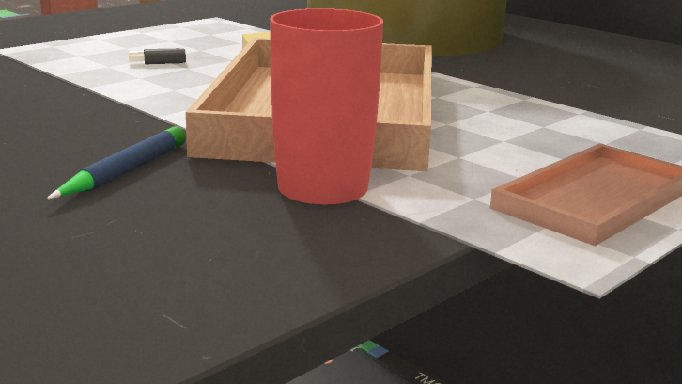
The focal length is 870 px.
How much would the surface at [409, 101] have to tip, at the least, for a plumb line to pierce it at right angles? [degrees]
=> 0 deg.
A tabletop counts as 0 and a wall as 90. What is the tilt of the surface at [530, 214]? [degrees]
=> 90 deg.
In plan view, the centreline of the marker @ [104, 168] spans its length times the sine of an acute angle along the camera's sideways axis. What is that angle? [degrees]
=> 24 deg.
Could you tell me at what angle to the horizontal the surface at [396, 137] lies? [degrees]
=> 90 deg.
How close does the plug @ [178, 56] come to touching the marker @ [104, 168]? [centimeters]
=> 23.5 centimeters.
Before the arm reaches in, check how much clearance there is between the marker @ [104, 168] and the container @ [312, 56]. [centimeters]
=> 9.5 centimeters.
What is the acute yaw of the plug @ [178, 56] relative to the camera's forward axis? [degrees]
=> 76 deg.
